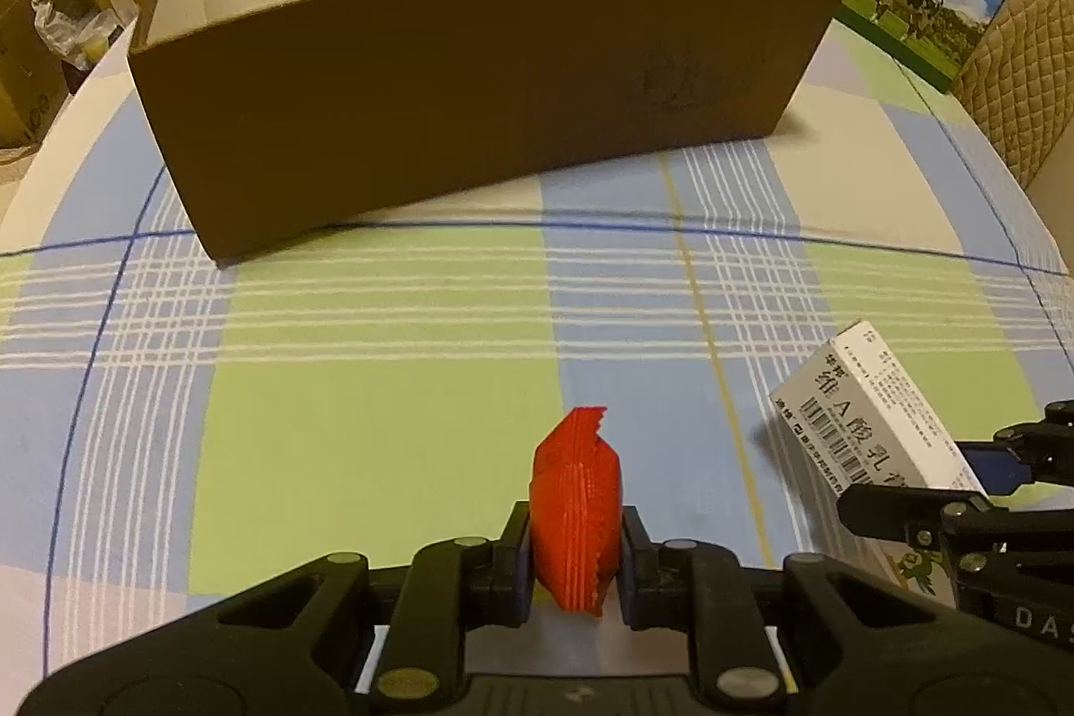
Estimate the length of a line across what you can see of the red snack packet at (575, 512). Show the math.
Actual size ≈ 2.1 cm
Endpoints: (529, 512), (622, 512)
Apparent size = 622 - 529 = 93 px
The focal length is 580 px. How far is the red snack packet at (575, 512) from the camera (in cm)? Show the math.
Distance = focal length × actual size / apparent size = 580 × 2.1 / 93 = 13.1 cm
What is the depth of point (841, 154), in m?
0.356
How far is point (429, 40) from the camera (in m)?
0.187
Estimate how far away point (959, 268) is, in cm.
32.7
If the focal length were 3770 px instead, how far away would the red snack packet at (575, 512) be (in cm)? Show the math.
Distance = focal length × actual size / apparent size = 3770 × 2.1 / 93 = 85.1 cm
